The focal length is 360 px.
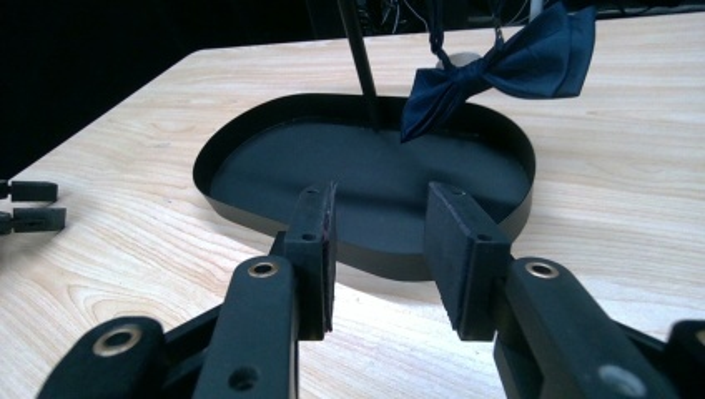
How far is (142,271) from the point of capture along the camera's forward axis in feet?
0.97

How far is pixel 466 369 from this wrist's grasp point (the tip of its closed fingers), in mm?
115

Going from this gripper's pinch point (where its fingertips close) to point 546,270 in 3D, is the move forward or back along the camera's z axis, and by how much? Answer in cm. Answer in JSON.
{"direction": "back", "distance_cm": 4.3}

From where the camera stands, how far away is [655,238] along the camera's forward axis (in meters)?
0.20

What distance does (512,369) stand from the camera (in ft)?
0.22

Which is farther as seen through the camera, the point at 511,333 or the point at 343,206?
the point at 343,206

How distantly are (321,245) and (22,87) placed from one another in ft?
4.19

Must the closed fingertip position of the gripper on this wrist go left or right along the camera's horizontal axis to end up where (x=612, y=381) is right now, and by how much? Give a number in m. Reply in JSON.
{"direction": "right", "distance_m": 0.024}

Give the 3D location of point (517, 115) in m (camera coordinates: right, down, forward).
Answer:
(0.142, -0.072, 0.308)

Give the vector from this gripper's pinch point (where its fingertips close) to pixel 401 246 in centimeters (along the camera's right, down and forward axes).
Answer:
(2.4, 2.5, 12.9)

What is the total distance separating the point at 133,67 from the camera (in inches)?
47.13

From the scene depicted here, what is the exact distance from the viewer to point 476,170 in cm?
27.0

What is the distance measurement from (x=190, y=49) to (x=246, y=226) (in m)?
1.32

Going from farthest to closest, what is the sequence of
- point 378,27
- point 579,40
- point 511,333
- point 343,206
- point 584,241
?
point 378,27 > point 343,206 > point 584,241 > point 579,40 > point 511,333

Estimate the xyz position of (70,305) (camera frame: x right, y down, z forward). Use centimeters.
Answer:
(-22.8, 8.6, 29.0)

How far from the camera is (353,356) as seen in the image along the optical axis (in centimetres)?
20.0

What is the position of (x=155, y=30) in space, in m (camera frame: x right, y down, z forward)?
(-0.678, -0.582, 1.238)

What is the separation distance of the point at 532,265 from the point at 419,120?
0.18m

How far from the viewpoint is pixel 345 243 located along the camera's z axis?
22.1 cm

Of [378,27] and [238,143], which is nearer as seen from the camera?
[238,143]

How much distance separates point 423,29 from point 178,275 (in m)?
1.88

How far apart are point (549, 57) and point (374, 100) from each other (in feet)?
0.52

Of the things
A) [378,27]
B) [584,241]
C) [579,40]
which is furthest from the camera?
[378,27]

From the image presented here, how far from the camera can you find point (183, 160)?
409 mm

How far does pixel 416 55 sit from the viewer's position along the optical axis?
43.8cm

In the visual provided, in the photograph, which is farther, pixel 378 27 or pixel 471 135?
pixel 378 27

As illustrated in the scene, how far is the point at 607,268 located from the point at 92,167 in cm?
55.1
